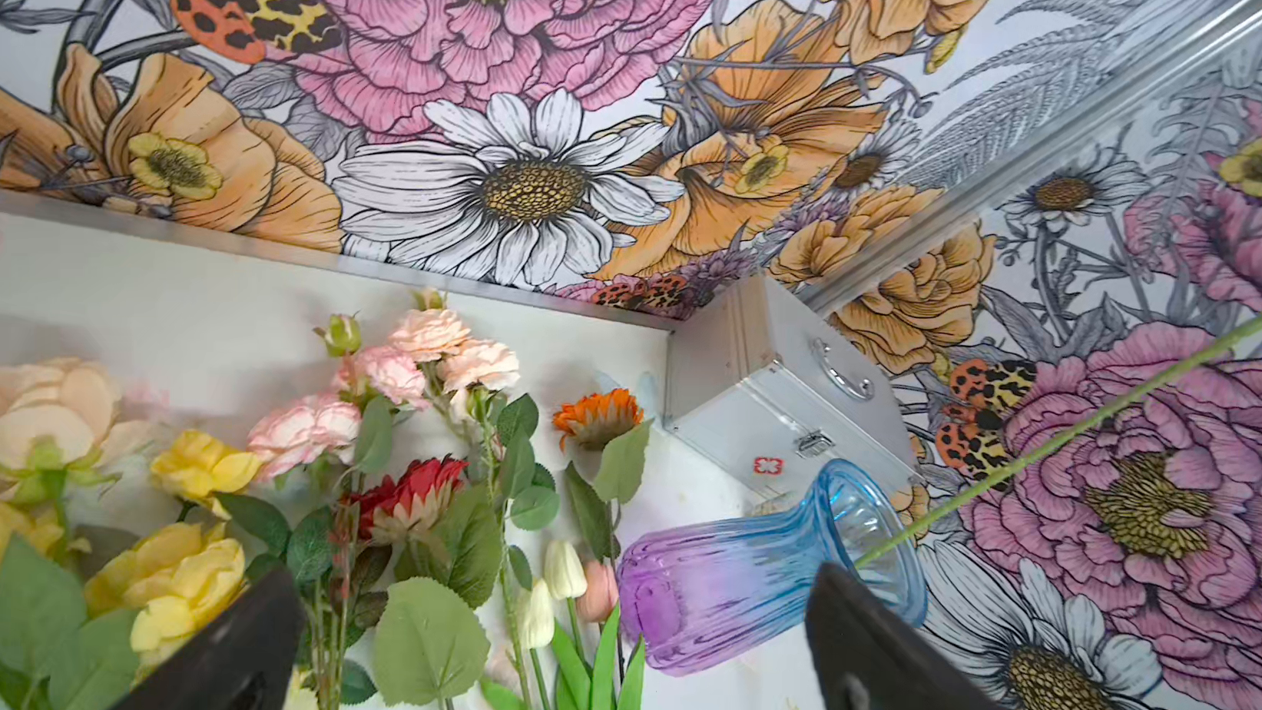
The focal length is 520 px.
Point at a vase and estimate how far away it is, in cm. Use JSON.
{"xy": [711, 581], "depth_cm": 40.1}
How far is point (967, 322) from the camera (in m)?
0.713
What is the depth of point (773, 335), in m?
0.557
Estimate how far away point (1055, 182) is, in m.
0.658
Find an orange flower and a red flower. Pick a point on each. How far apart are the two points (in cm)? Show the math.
Orange flower: pixel (599, 418), depth ≈ 48.9 cm
Red flower: pixel (404, 504), depth ≈ 33.4 cm
Gap in the image plane ≈ 13.9 cm
Depth gap = 48.9 - 33.4 = 15.5 cm
Total distance = √(gap in the image plane² + depth gap²) = √(13.9² + 15.5²) = 20.8 cm
